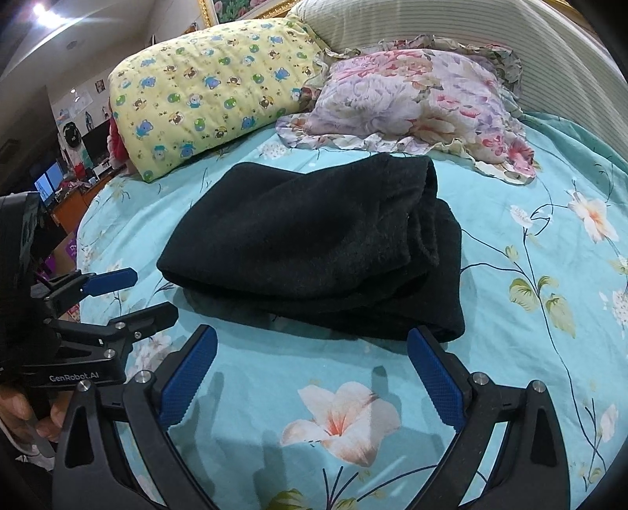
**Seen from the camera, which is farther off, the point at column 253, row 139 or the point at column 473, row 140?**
The point at column 253, row 139.

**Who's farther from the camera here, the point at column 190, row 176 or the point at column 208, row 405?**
The point at column 190, row 176.

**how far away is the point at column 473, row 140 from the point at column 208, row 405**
Approximately 0.438 metres.

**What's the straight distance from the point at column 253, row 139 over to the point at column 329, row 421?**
Approximately 0.496 metres.

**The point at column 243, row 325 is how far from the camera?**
Approximately 0.183 metres.

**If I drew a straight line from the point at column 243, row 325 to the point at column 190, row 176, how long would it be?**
Approximately 0.354 metres.

